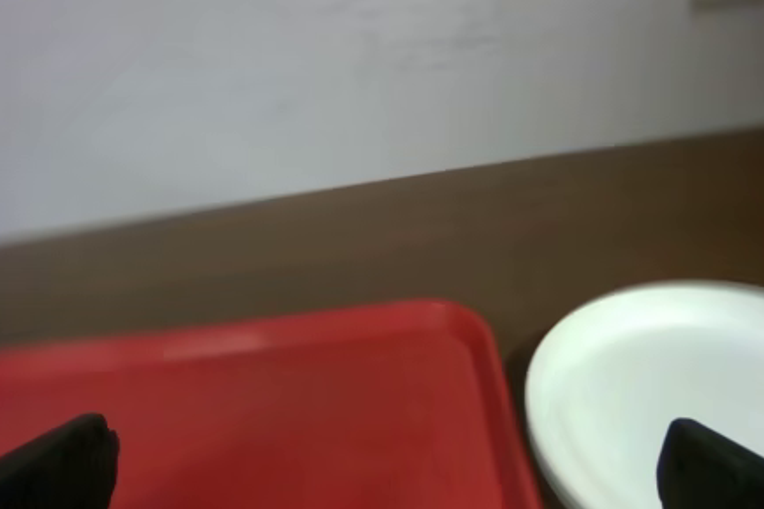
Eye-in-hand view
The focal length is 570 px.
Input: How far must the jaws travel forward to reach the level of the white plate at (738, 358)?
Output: 0.193 meters
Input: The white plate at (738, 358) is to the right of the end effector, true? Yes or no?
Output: yes
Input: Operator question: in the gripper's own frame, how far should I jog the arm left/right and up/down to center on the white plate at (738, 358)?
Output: 0.199 meters to the right / 0.125 meters down
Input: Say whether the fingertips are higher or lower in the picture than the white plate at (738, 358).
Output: lower
